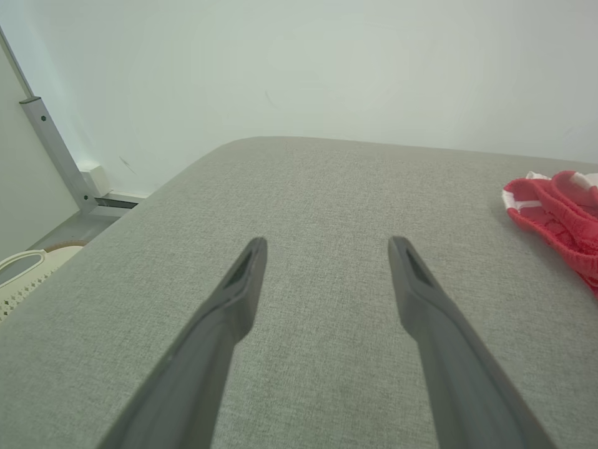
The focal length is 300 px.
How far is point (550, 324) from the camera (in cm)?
20.4
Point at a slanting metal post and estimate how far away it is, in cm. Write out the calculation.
Position in the image: (33, 105)
Endpoints: (29, 98), (89, 211)
Size in pixels = √((89 - 29)² + (211 - 98)²) = 128 px
Physical size ≈ 30.5 cm
Distance from the camera = focal length × physical size / size in pixels = 300 × 30.5 / 128 = 71.5 cm
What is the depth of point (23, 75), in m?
0.68
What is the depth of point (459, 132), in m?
0.60
